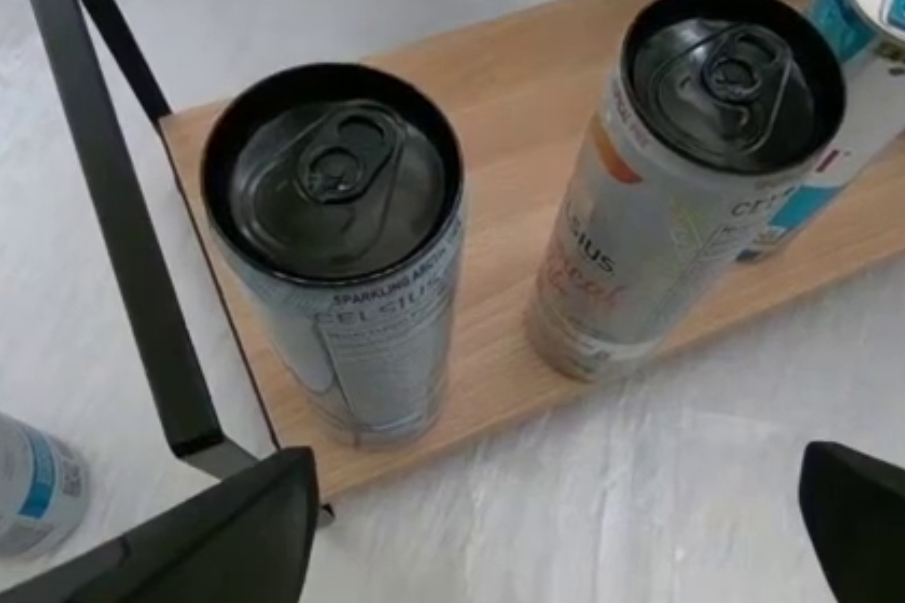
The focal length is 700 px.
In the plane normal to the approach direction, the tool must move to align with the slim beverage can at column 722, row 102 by 4.2 centimetres right and 5.8 centimetres up.
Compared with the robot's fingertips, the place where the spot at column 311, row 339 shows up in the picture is higher.
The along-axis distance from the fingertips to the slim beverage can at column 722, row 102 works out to 7.8 centimetres.
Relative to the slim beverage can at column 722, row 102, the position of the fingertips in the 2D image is lower.
